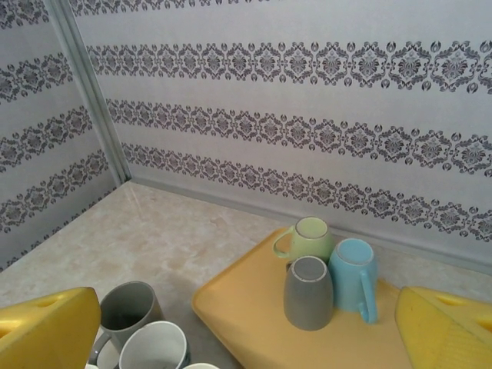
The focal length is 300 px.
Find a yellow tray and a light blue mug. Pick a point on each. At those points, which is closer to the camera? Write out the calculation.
Yellow tray: pixel (240, 304), depth: about 52.9 cm
Light blue mug: pixel (352, 267), depth: about 44.8 cm
Depths: 44.8 < 52.9
Closer: light blue mug
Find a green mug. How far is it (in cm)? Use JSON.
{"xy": [311, 238], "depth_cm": 50.0}
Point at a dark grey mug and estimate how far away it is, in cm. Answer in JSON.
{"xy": [131, 307], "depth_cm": 46.1}
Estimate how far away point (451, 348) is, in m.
0.071
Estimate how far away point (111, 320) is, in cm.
43.7
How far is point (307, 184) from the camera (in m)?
0.667
